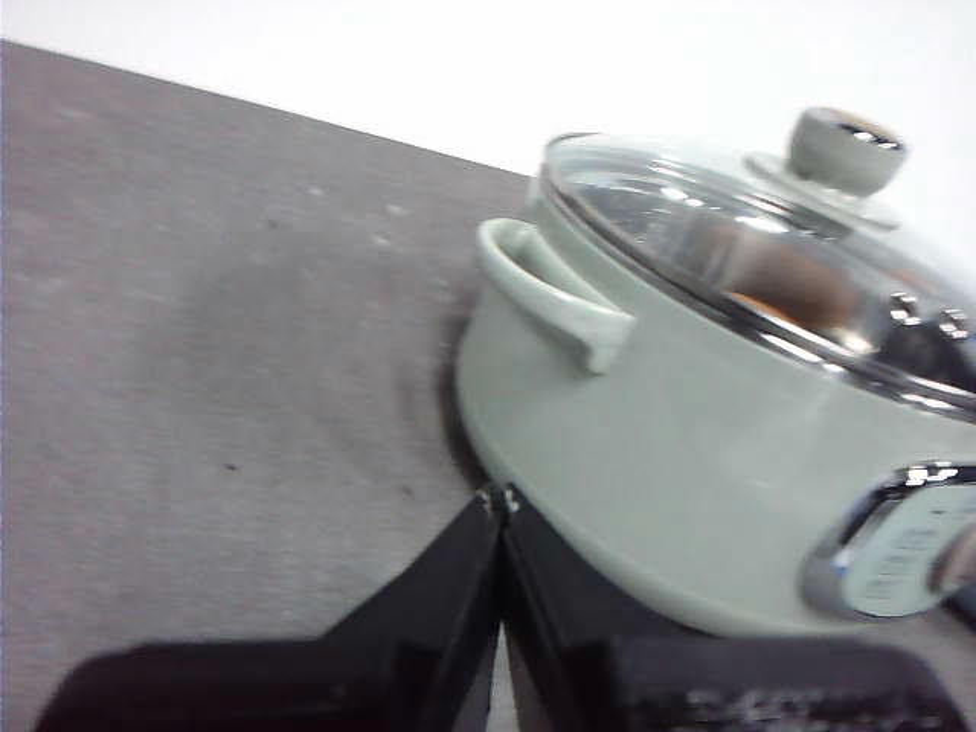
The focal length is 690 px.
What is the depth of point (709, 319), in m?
0.220
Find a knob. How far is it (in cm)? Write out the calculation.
Position in the image: (842, 151)
Edges: (793, 133), (896, 170)
Apparent span = √((896 - 793)² + (170 - 133)²) = 109 px
Physical span ≈ 4.3 cm
Distance from the camera = focal length × physical span / apparent span = 690 × 4.3 / 109 = 27.2 cm
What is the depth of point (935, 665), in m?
0.323
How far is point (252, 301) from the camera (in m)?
0.393
